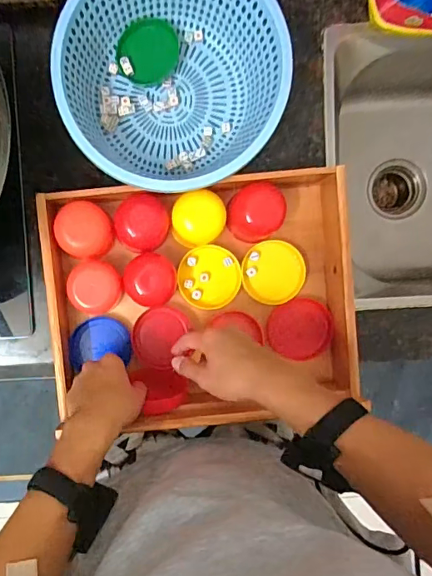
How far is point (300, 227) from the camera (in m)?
0.609
